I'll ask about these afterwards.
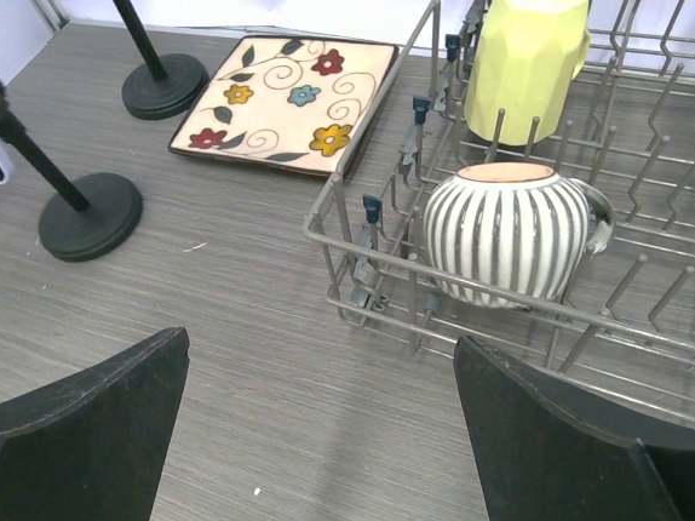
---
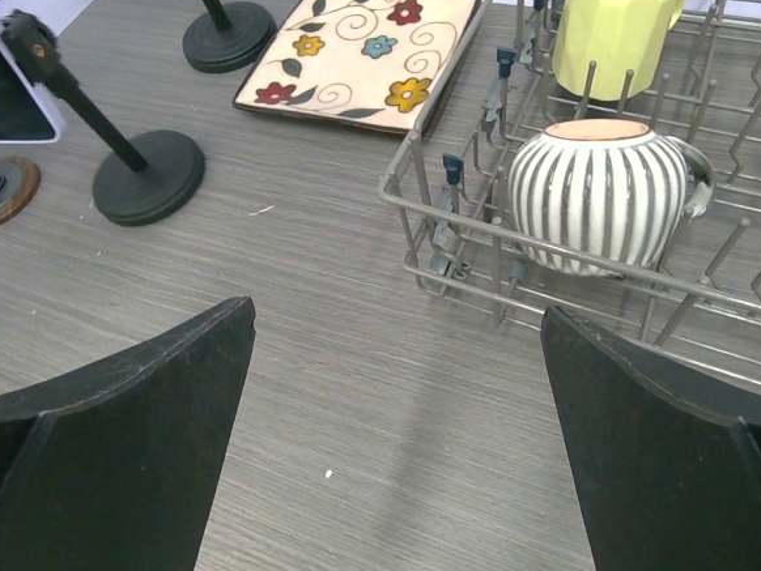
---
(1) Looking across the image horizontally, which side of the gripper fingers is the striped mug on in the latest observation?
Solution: right
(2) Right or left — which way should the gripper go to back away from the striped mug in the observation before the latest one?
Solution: left
